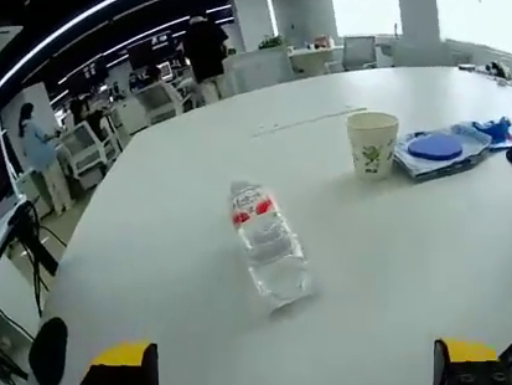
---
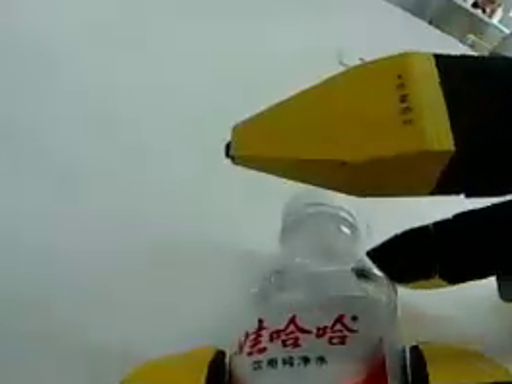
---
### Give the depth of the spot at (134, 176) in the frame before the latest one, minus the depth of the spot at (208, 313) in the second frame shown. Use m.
0.45 metres.

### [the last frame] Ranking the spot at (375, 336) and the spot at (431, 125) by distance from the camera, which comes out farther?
The spot at (375, 336).

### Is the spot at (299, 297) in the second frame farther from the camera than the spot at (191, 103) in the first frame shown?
No.

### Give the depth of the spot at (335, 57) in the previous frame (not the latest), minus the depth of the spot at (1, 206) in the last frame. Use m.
3.07 metres.

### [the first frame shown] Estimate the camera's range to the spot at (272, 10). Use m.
5.05 metres.

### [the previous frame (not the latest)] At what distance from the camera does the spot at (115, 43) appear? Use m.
4.58 metres.

